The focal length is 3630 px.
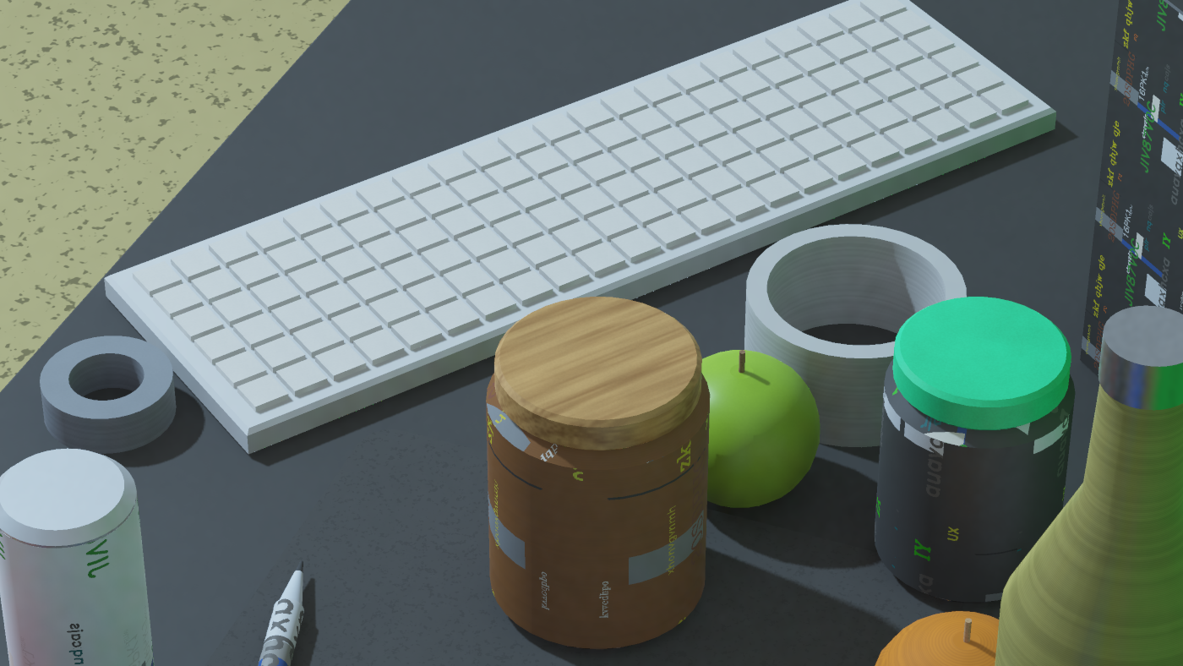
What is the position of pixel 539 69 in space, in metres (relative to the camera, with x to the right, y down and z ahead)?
(-0.025, -0.127, 1.754)

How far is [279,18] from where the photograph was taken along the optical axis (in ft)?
10.54

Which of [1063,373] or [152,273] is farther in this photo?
[152,273]

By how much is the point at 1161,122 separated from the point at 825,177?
0.753ft

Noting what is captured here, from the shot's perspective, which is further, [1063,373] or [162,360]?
[162,360]

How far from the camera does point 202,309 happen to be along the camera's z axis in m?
1.58

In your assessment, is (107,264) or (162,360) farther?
(107,264)

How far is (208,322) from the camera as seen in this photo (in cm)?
157.1

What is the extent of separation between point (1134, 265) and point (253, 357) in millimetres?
375

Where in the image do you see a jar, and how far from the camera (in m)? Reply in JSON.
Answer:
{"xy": [597, 472], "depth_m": 1.369}

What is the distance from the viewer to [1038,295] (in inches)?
63.55

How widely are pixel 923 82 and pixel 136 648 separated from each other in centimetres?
55.2

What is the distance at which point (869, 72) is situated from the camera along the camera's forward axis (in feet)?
5.65

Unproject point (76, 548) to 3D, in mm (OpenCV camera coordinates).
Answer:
(-183, 77, 1288)

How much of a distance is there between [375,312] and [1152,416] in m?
0.54

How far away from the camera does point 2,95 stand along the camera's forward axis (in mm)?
3119

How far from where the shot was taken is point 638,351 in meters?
1.39

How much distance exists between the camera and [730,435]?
4.792ft
